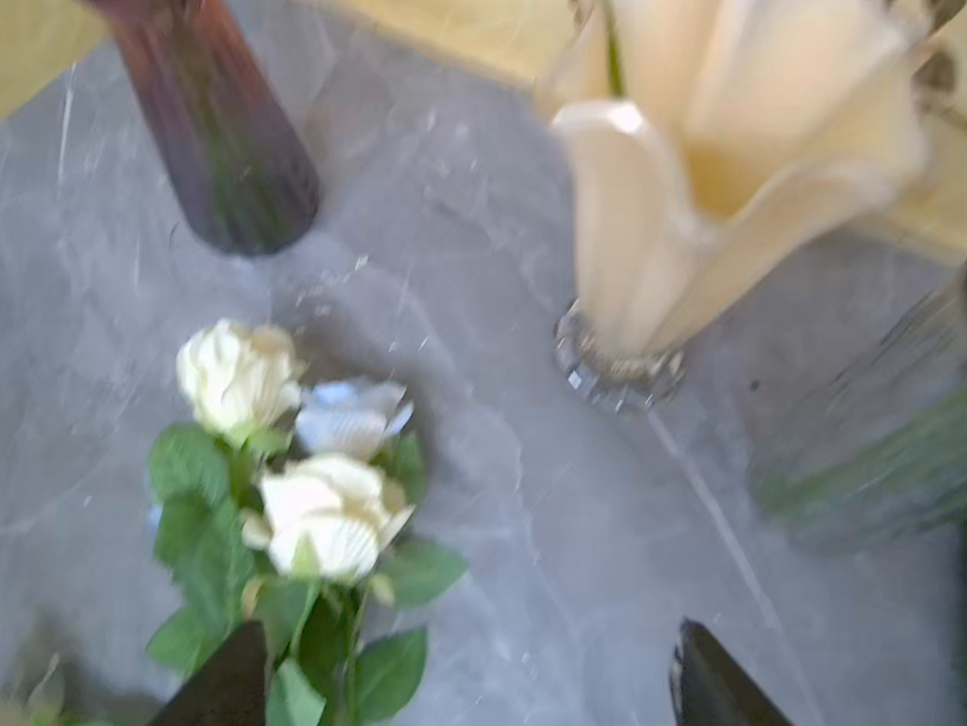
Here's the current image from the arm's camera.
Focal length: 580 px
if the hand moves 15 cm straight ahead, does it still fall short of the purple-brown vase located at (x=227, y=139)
Yes
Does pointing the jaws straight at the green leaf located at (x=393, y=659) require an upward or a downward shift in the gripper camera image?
down
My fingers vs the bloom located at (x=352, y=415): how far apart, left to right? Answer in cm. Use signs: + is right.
-6.2
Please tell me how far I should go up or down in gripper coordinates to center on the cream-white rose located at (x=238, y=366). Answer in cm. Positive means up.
-7.5
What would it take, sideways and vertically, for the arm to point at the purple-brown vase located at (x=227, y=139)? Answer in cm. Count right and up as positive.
-15.0, 2.0
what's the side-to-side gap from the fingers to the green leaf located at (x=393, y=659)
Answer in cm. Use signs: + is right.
-3.9
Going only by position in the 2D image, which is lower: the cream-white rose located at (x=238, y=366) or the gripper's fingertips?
The gripper's fingertips
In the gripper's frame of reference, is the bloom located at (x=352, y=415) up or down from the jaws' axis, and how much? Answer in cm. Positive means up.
-10.4
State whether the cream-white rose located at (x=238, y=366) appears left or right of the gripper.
left
